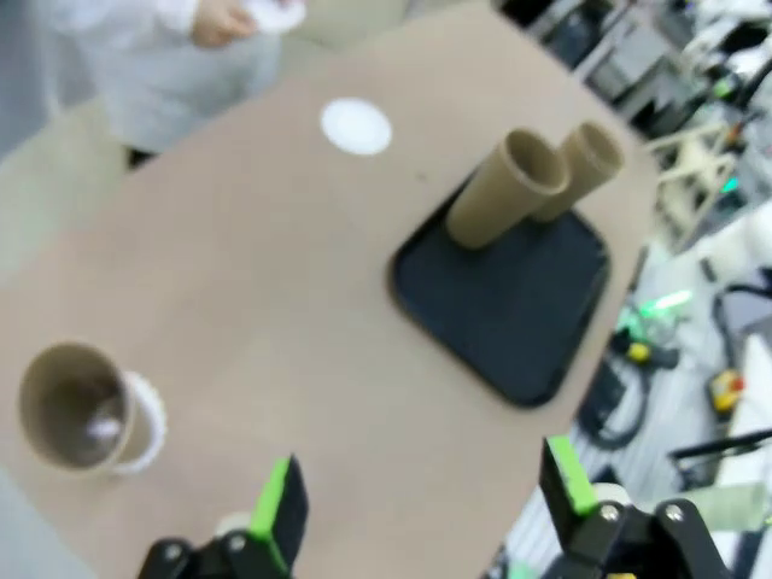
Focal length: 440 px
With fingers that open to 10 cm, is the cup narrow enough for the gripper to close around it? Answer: Yes
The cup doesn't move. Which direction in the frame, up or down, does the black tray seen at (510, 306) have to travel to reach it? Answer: Up
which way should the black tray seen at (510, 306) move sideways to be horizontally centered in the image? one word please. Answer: Left
